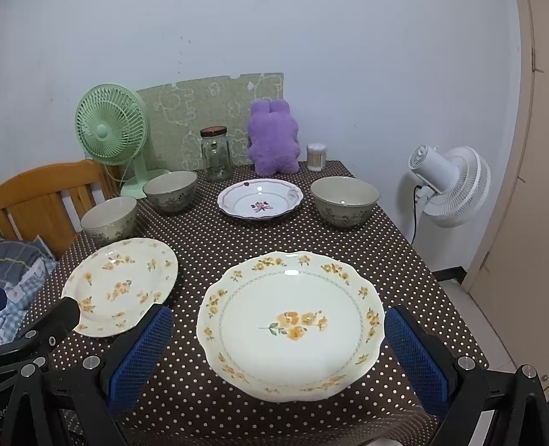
In this image, the depth of the spot at pixel (267, 67) is roughly 64.3 centimetres.
The 3D distance between the scalloped plate @ (290, 323) and the white fan @ (451, 185) comes to 67.7 centimetres.
In camera coordinates, the scalloped plate @ (290, 323) has a depth of 29.2 centimetres.
Along the camera's viewing axis, the tablecloth @ (203, 404) is 21.0 centimetres out.
